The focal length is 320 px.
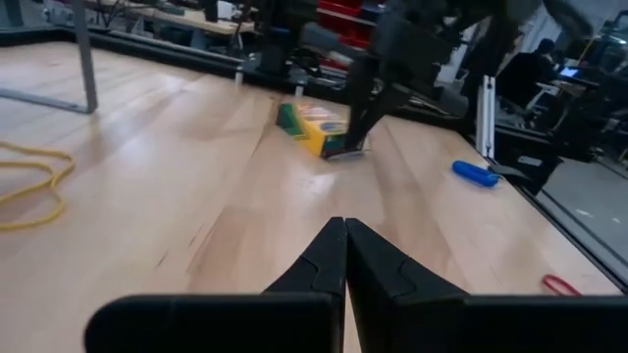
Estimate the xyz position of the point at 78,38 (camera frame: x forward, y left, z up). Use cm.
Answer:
(29.3, 22.2, 13.2)

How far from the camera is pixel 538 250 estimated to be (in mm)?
292

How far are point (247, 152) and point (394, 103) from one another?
15.8 centimetres

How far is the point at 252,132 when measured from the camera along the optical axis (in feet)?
1.241

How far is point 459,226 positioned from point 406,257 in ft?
0.823

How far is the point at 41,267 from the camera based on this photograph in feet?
0.543

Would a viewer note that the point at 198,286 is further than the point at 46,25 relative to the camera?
No

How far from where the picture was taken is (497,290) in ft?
0.753

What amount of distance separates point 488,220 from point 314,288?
315 mm

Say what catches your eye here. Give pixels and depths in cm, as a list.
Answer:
- small yellow-green box [314,126]: 36.4 cm

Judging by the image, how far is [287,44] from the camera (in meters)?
0.543

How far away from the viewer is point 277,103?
49.8 cm

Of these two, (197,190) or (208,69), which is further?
(208,69)

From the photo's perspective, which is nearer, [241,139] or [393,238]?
[393,238]

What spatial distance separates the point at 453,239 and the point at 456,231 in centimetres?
1.4

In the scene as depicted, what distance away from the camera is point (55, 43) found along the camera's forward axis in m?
0.519

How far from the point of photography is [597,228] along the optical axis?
2.293 m

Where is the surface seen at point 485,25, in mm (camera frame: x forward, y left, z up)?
(529, -284, 260)
